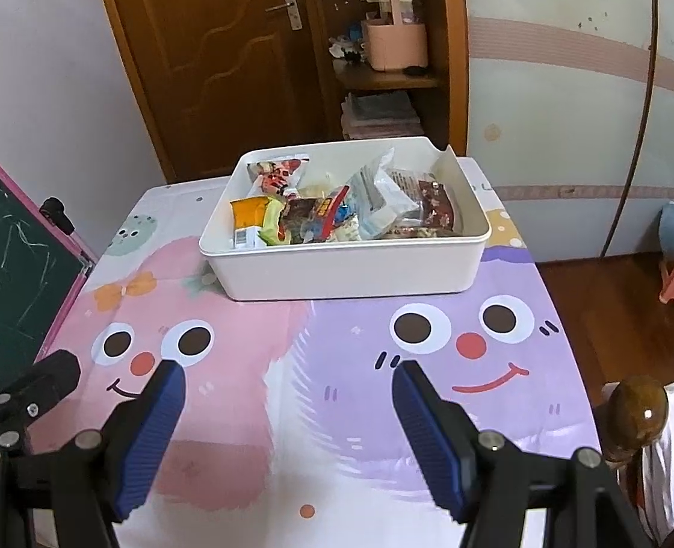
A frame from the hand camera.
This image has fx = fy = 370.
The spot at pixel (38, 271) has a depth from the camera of 23.2 in.
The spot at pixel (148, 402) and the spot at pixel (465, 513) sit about 3.4 in from each other.
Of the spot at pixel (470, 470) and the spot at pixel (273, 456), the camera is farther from the spot at pixel (273, 456).
